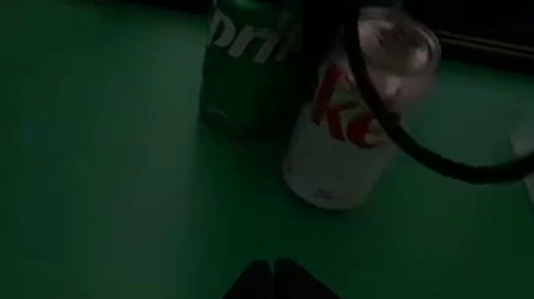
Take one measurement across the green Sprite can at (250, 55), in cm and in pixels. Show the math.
Physical size ≈ 6.3 cm
Edges: (206, 49), (299, 62)
Size in pixels = √((299 − 206)² + (62 − 49)²) = 94 px
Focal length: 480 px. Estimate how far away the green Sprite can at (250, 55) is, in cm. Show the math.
Distance from the camera = focal length × physical size / size in pixels = 480 × 6.3 / 94 = 32.2 cm
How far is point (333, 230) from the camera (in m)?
0.323
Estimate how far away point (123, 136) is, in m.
0.353
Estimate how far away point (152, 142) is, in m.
0.354
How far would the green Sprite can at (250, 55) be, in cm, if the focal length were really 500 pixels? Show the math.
Distance from the camera = focal length × physical size / size in pixels = 500 × 6.3 / 94 = 33.5 cm
